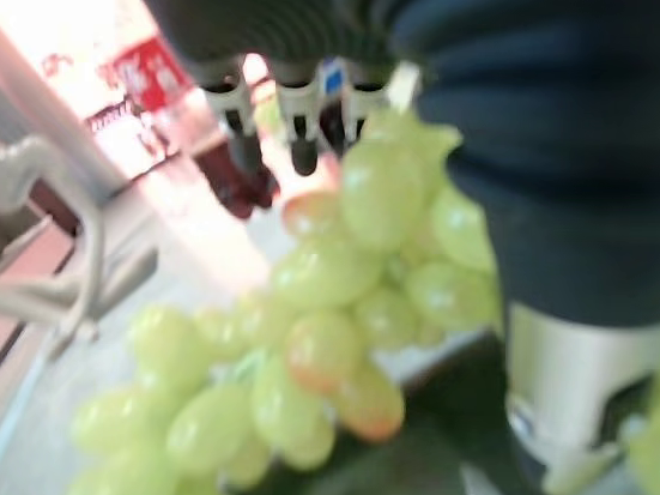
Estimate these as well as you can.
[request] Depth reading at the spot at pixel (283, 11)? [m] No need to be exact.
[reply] ~0.07 metres
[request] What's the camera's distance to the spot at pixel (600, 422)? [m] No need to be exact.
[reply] ~0.06 metres
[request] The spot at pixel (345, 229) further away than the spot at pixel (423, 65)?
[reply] Yes
